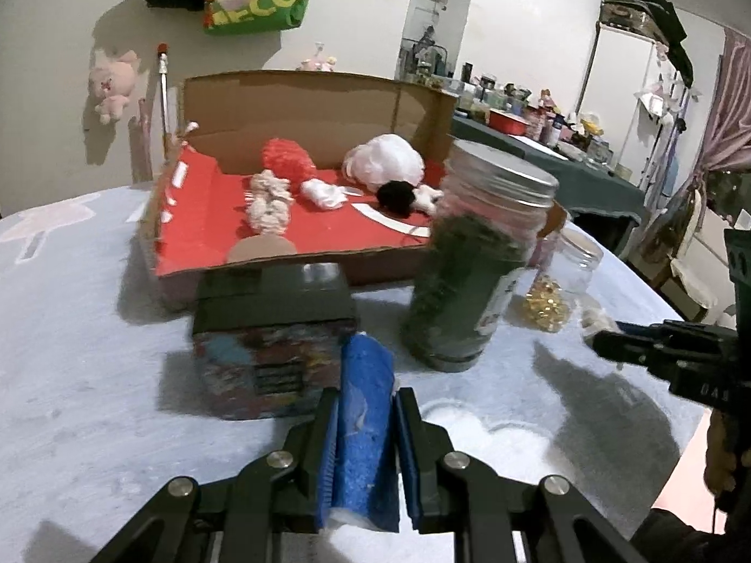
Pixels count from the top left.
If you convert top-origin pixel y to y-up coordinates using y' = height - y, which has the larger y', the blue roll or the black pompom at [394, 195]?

the black pompom

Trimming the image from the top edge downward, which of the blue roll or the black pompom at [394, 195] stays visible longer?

the blue roll

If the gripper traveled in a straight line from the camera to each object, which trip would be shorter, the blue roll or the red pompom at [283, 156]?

the blue roll

